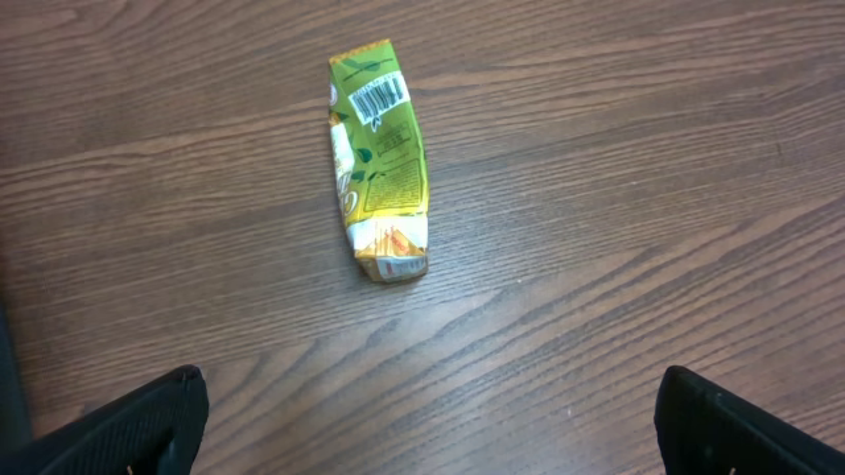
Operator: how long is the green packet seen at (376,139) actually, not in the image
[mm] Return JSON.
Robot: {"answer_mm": 136}
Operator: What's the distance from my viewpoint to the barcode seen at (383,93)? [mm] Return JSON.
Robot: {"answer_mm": 239}
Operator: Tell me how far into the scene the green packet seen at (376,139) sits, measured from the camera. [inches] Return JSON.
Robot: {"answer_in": 9.4}
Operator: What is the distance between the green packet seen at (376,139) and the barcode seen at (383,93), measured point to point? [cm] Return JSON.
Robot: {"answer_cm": 2.6}
